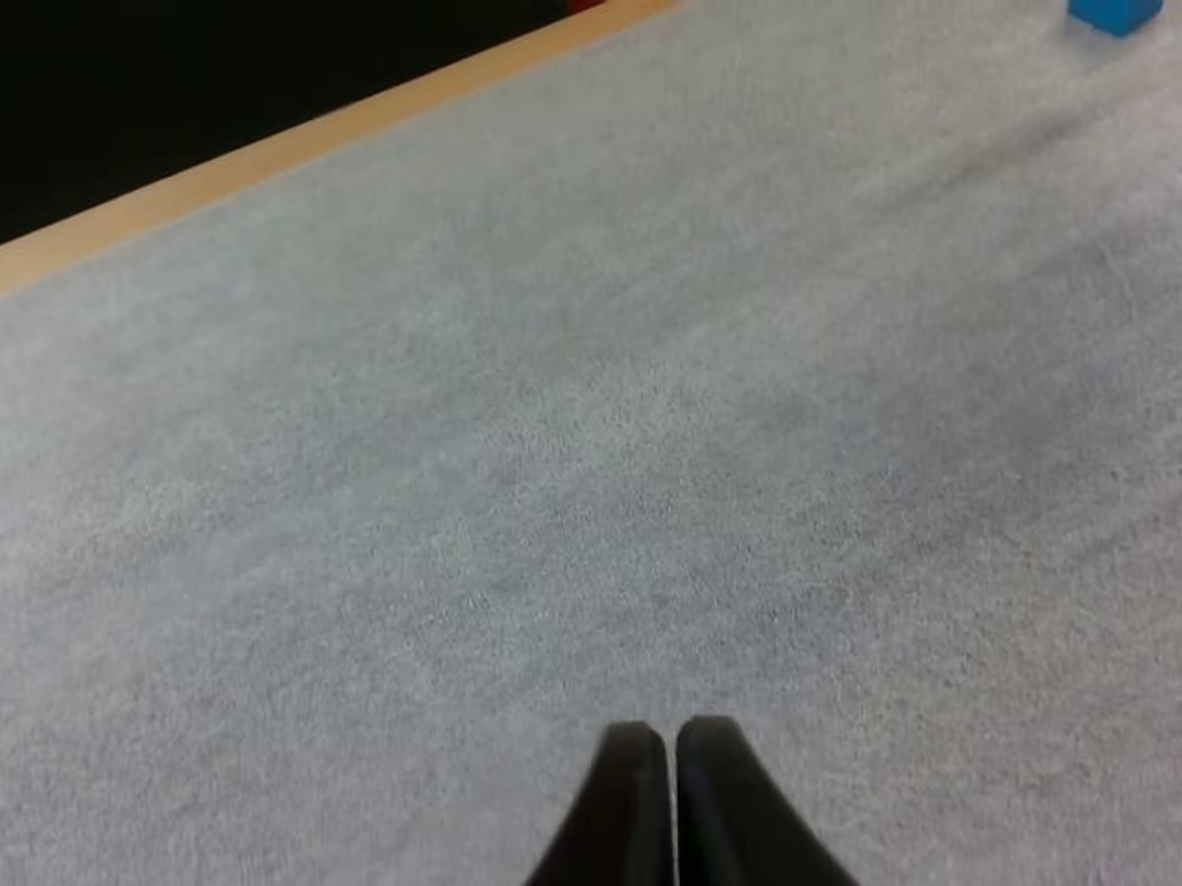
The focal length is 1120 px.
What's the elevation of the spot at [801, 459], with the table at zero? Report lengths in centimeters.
Its height is 0cm.

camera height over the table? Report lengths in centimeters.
The camera is at 44cm.

